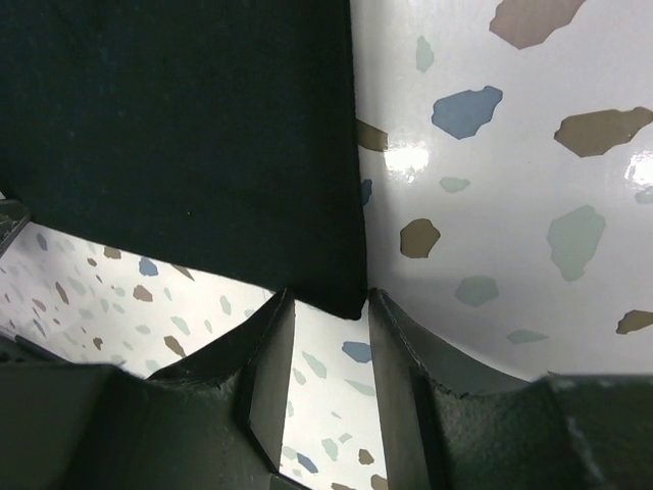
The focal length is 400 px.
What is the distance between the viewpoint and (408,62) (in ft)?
0.359

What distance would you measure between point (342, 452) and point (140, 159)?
0.176 m

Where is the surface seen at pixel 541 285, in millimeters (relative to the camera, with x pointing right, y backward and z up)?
(61, -118, -10)

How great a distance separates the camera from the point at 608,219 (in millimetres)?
101

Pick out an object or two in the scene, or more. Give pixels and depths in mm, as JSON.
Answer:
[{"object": "table", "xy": [408, 157], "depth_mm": 121}]

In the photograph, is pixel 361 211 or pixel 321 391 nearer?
pixel 361 211

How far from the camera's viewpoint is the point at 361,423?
0.190 metres

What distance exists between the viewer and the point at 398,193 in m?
0.128

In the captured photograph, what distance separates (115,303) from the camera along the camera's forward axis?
26.8 centimetres

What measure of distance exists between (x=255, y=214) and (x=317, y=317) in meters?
0.051

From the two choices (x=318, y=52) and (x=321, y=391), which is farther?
(x=321, y=391)

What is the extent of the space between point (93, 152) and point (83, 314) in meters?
0.165

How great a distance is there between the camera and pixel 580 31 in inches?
3.48

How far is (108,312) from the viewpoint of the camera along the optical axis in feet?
0.921

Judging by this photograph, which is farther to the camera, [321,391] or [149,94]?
[321,391]

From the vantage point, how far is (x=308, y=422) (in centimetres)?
21.2

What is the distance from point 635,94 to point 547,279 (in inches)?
2.02

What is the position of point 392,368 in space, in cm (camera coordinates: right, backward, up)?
(1.3, -8.9, -2.6)
